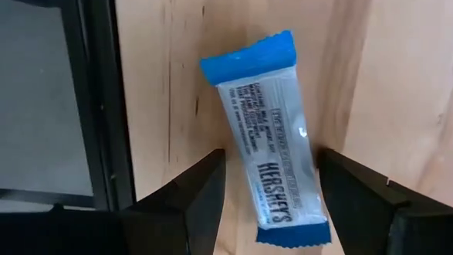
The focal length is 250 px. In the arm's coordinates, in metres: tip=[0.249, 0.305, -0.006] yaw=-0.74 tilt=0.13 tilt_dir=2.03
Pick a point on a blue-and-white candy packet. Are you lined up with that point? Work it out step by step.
Blue-and-white candy packet: pixel (265, 147)
Spot straight below the gripper: (276, 158)
Gap right in the picture ≈ -0.003 m
Gap up in the picture ≈ 0.009 m
Picture right, in the arm's axes = (cos(yaw), sin(yaw)) = (cos(-0.74), sin(-0.74)) = (0.738, -0.674)
Picture up, in the arm's axes = (-sin(yaw), cos(yaw)) = (0.674, 0.738)
Move = gap right × picture right + gap up × picture up = -0.003 × (0.738, -0.674) + 0.009 × (0.674, 0.738) = (0.004, 0.009) m
Target = tip + move = (0.249, 0.305) + (0.004, 0.009) = (0.253, 0.314) m
Distance to move = √(0.004² + 0.009²) = 0.010 m
Lined up (within 0.02 m)? 0.010 < 0.02, so yes
